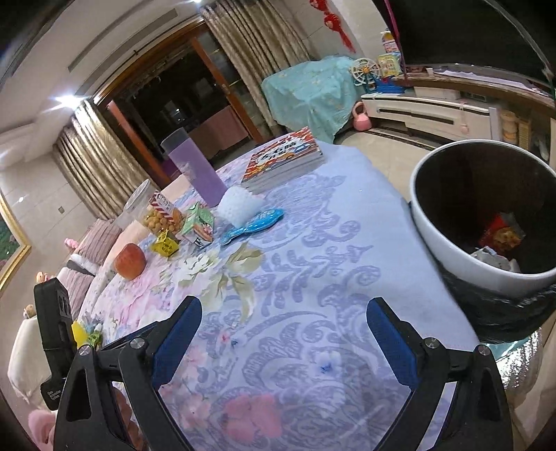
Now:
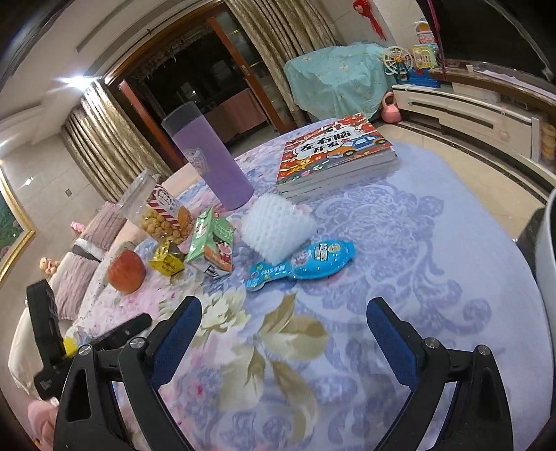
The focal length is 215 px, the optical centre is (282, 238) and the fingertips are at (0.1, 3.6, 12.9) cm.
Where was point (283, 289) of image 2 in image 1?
[241, 240]
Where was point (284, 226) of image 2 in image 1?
[244, 205]
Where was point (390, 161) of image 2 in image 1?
[318, 158]
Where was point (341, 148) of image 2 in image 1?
[286, 154]
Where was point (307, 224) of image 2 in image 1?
[259, 203]
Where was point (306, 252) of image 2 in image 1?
[255, 217]
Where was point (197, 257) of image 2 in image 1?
[188, 230]
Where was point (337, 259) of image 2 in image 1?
[272, 217]
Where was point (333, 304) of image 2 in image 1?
[268, 241]
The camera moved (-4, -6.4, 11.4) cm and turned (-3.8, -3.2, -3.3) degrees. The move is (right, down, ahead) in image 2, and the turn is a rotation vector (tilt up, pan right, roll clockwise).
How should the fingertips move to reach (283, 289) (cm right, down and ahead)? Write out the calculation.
In image 1: (241, 240)
Lens distortion: small
Without the rotation = (241, 240) rotated by (3.8, 3.2, 3.3) degrees = (254, 224)
Shift in y = 224 - 289 = -65 px
Pixels from centre = 224 - 238 = -14 px
Depth = (focal length * move down - pixels from centre * move ahead) / shift = (215 * (-6.4) - (-14) * 11.4) / (-65) = (-1376 - (-159.6)) / (-65) = -1216.4 / (-65) = 18.7 cm
Right of the camera = (x - centre x) * depth / focal length = (283 - 282) * 18.7 / 215 = 0.1 cm
Down from the camera = (y - centre y) * depth / focal length = (289 - 238) * 18.7 / 215 = 4.4 cm
Offset = (right, down, depth) - fingertips = (0.1, 4.4, 18.7) - (0.1, 3.6, 12.9) = (0.0, 0.8, 5.8) cm
Between the fingers? no
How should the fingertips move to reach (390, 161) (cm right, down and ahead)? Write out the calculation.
In image 1: (318, 158)
Lens distortion: too large to triangulate
Depth: about 22.0 cm
Right of the camera: about 12.9 cm
Down from the camera: about -9.2 cm
Offset = (right, down, depth) - fingertips = (12.9, -9.2, 22.0) - (0.1, 3.6, 12.9) = (12.8, -12.8, 9.1) cm
Between the fingers? no
